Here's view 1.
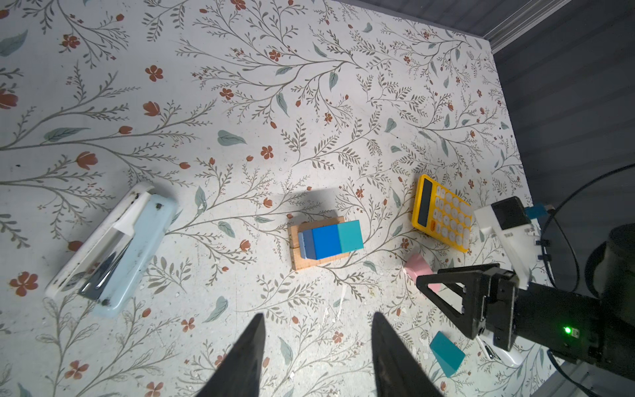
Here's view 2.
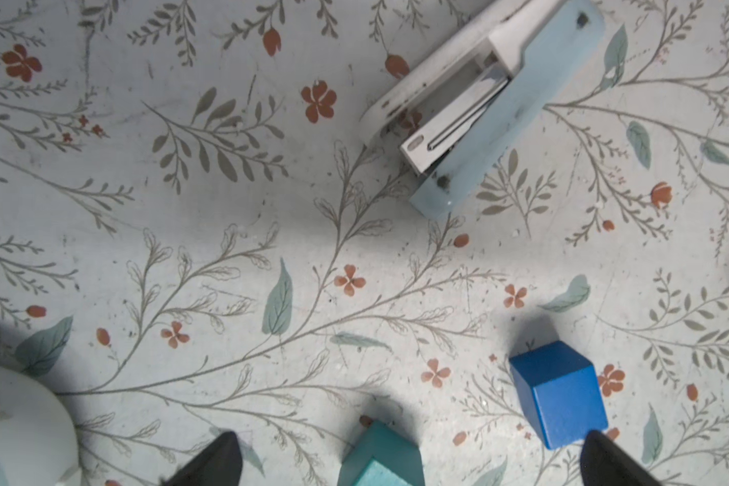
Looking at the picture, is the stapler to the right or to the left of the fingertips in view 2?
Right
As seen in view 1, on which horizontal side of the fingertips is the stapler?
Left
